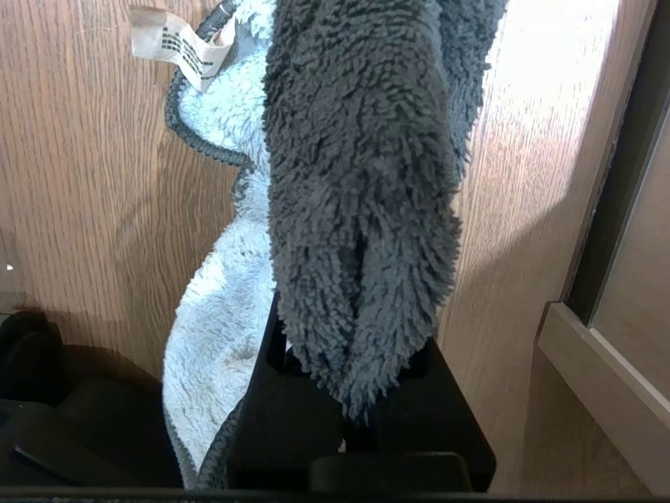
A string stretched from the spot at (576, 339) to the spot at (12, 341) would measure 0.510 m.
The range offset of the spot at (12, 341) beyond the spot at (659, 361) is 0.079 m.
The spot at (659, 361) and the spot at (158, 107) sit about 0.426 m from each other.
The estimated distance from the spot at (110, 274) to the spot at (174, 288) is 0.068 m.
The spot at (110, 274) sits 0.441 m from the camera.
